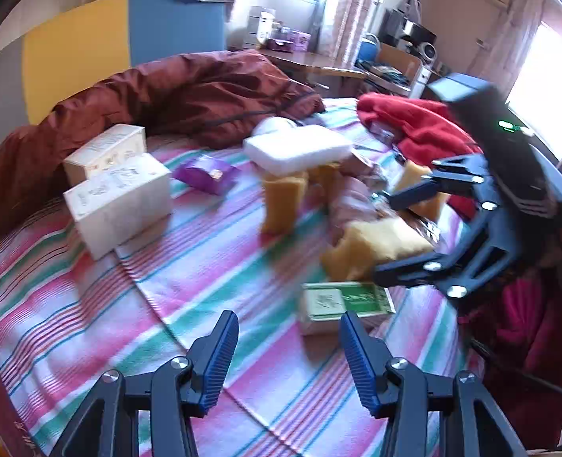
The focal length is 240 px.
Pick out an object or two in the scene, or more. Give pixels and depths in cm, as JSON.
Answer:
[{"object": "green box", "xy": [345, 303], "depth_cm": 16.7}]

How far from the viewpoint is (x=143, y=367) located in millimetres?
134

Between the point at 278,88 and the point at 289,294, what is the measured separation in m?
0.36

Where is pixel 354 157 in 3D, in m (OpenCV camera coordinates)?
(0.075, -0.074, 0.235)

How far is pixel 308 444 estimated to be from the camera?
117 millimetres

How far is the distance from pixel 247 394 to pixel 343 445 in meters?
0.08

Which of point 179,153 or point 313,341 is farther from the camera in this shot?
point 179,153

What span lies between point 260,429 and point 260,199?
222mm

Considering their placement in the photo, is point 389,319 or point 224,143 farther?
point 224,143

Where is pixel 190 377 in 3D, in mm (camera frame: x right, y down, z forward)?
(-33, 52, 70)

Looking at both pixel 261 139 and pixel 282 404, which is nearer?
pixel 282 404

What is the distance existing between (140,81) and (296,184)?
0.27 metres

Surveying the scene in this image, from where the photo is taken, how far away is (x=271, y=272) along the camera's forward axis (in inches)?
8.25

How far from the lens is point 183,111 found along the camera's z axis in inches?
12.09

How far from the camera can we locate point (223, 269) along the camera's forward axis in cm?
20.2

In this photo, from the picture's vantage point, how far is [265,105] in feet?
1.23

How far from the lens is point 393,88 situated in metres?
1.40

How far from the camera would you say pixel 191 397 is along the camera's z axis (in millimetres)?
61
